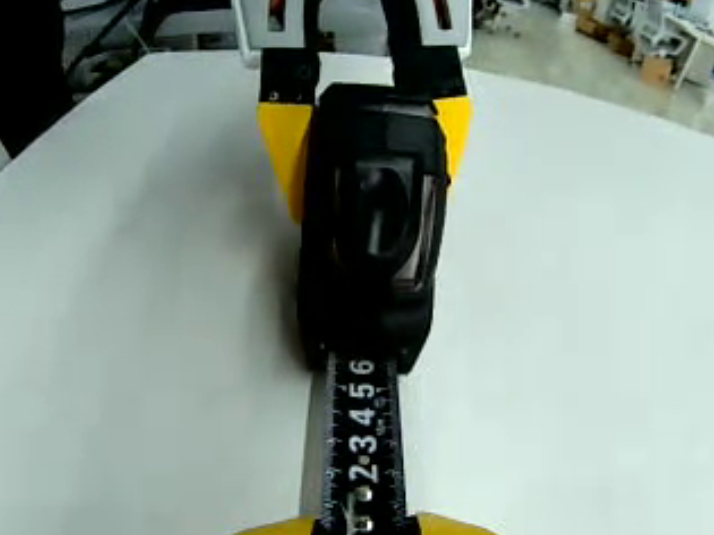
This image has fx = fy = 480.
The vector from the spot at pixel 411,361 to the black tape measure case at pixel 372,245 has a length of 5 cm.
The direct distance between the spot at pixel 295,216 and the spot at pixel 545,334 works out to 12 cm.
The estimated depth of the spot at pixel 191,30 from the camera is 83 cm.
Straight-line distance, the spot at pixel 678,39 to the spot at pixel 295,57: 468 cm.
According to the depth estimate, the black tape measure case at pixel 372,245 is 14 cm from the camera.
